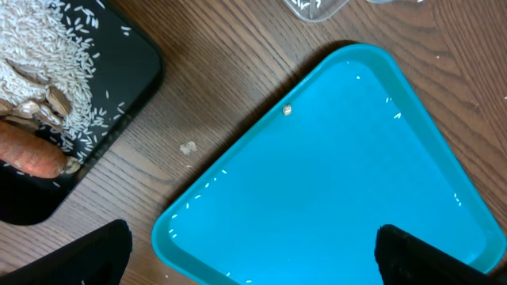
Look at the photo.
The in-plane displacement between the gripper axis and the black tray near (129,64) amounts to 10.1 centimeters left and 3.8 centimeters up.
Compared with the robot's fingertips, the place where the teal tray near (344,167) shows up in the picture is higher.
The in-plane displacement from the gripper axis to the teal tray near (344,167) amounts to 9.8 centimeters right and 7.5 centimeters down.
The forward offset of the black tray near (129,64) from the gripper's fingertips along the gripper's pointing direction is 14.4 centimeters.
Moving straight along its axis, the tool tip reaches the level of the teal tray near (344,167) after 17.0 centimeters.
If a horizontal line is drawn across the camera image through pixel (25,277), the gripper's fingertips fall above it.
